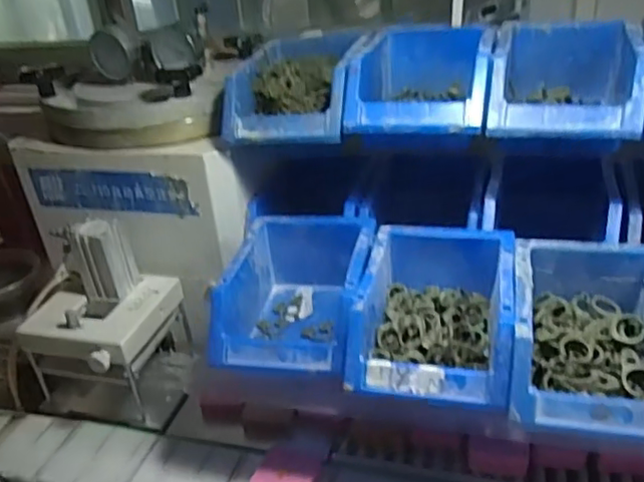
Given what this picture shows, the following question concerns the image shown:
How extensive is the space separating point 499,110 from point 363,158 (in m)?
0.22

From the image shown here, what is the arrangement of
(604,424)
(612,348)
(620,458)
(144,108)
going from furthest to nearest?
1. (144,108)
2. (620,458)
3. (612,348)
4. (604,424)

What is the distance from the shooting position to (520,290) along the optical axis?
486mm

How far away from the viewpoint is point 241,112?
63.2 centimetres

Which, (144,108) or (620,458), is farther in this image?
(144,108)

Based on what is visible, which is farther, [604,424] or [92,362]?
[92,362]

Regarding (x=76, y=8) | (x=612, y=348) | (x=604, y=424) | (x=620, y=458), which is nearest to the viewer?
(x=604, y=424)

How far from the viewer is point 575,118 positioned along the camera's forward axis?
21.31 inches

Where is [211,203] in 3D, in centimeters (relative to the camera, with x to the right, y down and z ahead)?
(-11.7, -3.5, 65.6)

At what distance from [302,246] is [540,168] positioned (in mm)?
285

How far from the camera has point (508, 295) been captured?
0.48 m

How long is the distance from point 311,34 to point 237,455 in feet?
1.60

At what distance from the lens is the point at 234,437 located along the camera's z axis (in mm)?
625

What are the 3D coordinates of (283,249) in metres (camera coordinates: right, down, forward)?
(-0.041, 0.012, 0.638)

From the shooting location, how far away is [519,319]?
449mm

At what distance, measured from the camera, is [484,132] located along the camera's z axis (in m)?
0.56

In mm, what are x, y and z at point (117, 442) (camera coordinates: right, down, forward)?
(-211, 209, 602)

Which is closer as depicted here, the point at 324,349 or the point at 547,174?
the point at 324,349

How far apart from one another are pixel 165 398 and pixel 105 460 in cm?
10.5

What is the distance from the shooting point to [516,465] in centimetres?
53.2

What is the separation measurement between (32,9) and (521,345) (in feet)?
3.87

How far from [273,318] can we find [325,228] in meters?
0.10

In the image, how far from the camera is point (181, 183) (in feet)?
2.15
